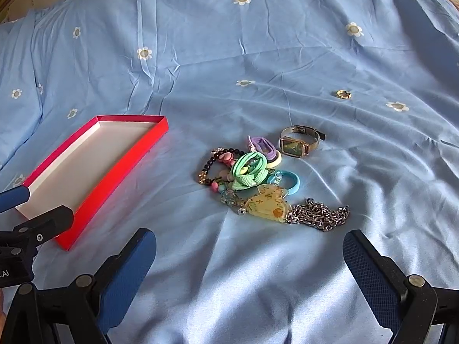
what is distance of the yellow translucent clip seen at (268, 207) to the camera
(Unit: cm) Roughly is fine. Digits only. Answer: 21
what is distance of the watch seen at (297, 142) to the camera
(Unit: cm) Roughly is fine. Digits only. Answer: 30
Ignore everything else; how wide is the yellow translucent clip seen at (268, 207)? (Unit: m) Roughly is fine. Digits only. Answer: 0.04
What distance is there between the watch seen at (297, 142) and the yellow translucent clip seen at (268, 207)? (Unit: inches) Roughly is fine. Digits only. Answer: 5
